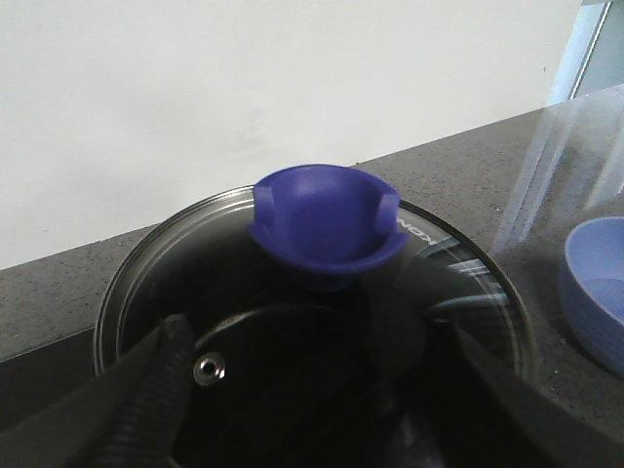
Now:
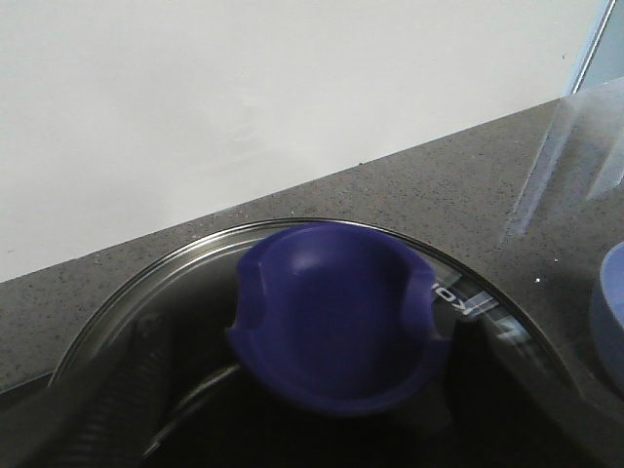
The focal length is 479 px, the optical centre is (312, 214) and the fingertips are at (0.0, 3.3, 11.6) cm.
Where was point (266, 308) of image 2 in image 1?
[275, 217]
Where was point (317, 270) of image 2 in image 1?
[313, 198]
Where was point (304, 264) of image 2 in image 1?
[302, 191]
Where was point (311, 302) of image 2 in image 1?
[305, 215]
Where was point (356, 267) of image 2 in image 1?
[340, 194]
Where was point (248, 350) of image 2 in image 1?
[263, 237]
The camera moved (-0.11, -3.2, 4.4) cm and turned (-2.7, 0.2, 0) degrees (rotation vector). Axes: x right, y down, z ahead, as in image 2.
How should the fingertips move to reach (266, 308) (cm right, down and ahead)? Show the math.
Match in image 1: (275, 217)
Lens distortion: small
Without the rotation = (275, 217) rotated by (2.7, -0.2, 0) degrees = (273, 194)
Parallax in y = 194 − 308 = -114 px
Pixels from centre = 194 − 214 = -20 px
Depth = (focal length × move down − pixels from centre × move ahead) ÷ parallax = (479 × (-3.2) − (-20) × 4.4) ÷ (-114) = (-1532.8 − (-88)) ÷ (-114) = -1444.8 ÷ (-114) = 12.7 cm
Right of the camera = (x − centre x) × depth ÷ focal length = (266 − 312) × 12.7 ÷ 479 = -1.2 cm
Down from the camera = (y − centre y) × depth ÷ focal length = (308 − 214) × 12.7 ÷ 479 = 2.5 cm
Offset = (right, down, depth) − fingertips = (-1.2, 2.5, 12.7) − (0.0, 3.3, 11.6) = (-1.2, -0.8, 1.1) cm
Would the fingertips close on that exact spot? maybe
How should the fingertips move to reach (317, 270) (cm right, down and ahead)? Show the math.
Match in image 1: (313, 198)
Lens distortion: small
Without the rotation = (313, 198) rotated by (2.7, -0.2, 0) degrees = (311, 175)
Parallax in y = 175 − 270 = -95 px
Pixels from centre = 175 − 214 = -39 px
Depth = (focal length × move down − pixels from centre × move ahead) ÷ parallax = (479 × (-3.2) − (-39) × 4.4) ÷ (-95) = (-1532.8 − (-171.6)) ÷ (-95) = -1361.2 ÷ (-95) = 14.3 cm
Right of the camera = (x − centre x) × depth ÷ focal length = (317 − 312) × 14.3 ÷ 479 = 0.1 cm
Down from the camera = (y − centre y) × depth ÷ focal length = (270 − 214) × 14.3 ÷ 479 = 1.7 cm
Offset = (right, down, depth) − fingertips = (0.1, 1.7, 14.3) − (0.0, 3.3, 11.6) = (0.1, -1.6, 2.7) cm
Would the fingertips close on that exact spot? no
